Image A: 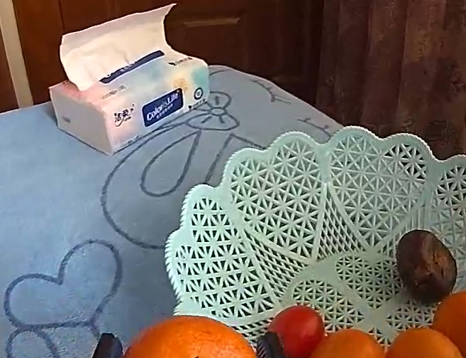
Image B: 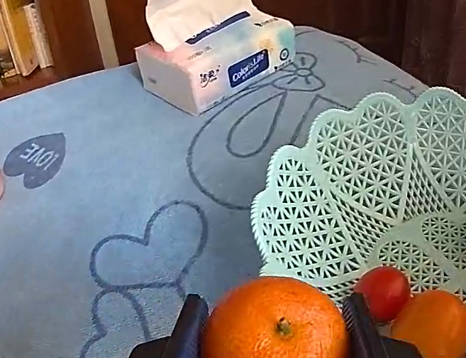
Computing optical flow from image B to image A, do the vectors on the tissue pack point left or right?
left
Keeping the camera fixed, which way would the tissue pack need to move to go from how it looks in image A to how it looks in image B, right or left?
right
